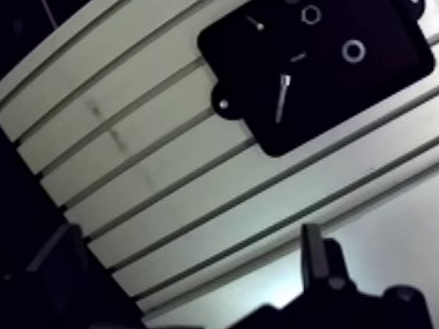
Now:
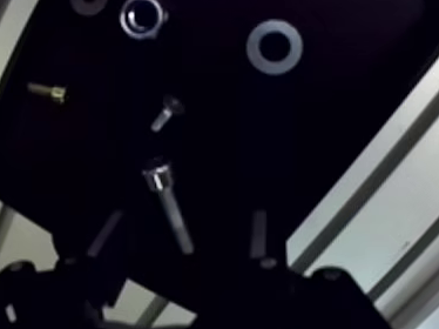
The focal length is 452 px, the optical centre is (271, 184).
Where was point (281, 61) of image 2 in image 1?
[354, 57]
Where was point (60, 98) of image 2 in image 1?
[260, 28]
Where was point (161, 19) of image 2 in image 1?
[317, 19]
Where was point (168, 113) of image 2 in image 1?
[301, 56]
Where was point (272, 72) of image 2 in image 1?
[350, 60]
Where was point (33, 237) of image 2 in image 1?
[199, 85]
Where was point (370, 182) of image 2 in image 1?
[368, 127]
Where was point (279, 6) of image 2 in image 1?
[362, 36]
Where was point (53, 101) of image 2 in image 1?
[252, 28]
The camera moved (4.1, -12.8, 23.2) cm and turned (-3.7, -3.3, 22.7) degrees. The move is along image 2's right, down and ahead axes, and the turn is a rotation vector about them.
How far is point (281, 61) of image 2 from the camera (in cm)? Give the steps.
Match in image 1: (354, 57)
Lens distortion: too large to triangulate
Depth by eye ≈ 18.6 cm
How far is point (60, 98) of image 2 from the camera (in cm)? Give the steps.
Match in image 1: (260, 28)
Lens distortion: too large to triangulate
Depth by eye ≈ 17.8 cm
